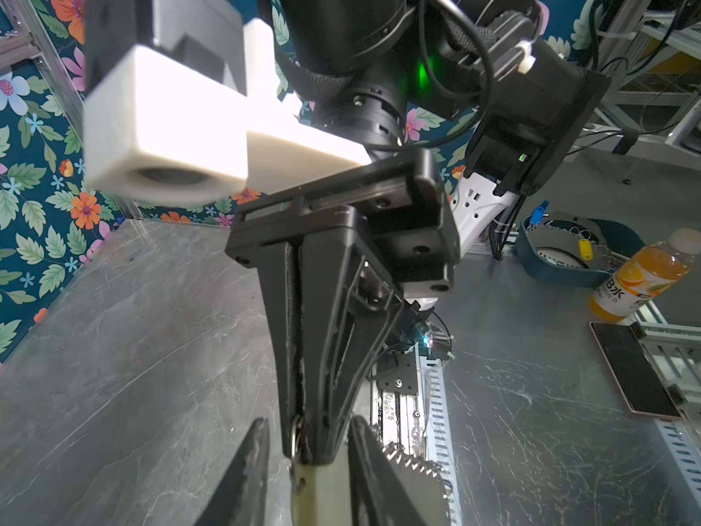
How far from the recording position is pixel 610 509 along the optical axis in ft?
1.563

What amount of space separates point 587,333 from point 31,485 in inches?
40.12

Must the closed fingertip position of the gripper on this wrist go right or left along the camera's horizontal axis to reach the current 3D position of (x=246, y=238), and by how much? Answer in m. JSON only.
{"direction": "left", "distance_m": 0.035}

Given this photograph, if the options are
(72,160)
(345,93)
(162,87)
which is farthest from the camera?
(72,160)

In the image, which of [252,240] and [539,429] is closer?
[252,240]

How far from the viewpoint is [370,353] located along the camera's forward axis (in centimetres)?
13.8

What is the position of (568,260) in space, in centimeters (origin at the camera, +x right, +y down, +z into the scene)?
(49.4, -0.6, 75.5)

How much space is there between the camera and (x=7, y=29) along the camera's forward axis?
1.541ft

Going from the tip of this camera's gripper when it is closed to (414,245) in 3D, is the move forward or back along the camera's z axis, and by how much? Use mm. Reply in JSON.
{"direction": "forward", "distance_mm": 34}

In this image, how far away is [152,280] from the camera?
63.9cm

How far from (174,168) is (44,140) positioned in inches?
32.75

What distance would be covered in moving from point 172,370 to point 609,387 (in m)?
0.802

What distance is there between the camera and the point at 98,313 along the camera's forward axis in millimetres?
571

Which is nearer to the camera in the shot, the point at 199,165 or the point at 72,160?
the point at 199,165

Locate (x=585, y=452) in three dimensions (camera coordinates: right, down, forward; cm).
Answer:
(36.7, 28.2, 52.1)

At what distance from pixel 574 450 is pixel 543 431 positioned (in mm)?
44

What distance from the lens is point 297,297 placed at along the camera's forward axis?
118 mm

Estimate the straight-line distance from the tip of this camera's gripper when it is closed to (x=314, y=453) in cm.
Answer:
1.7

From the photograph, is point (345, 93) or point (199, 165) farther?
point (345, 93)

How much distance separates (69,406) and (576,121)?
0.820 metres

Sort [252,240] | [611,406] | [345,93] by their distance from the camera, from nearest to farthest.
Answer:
[252,240] < [345,93] < [611,406]

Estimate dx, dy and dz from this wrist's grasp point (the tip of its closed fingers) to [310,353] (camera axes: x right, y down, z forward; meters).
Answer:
(-0.001, -0.021, 0.015)

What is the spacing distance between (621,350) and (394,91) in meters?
0.725

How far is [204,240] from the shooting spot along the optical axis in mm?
732

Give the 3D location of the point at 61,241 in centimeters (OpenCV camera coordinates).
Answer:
(-68.7, -4.9, 60.5)

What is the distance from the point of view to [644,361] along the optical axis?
629 mm

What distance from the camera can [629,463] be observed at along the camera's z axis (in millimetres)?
520
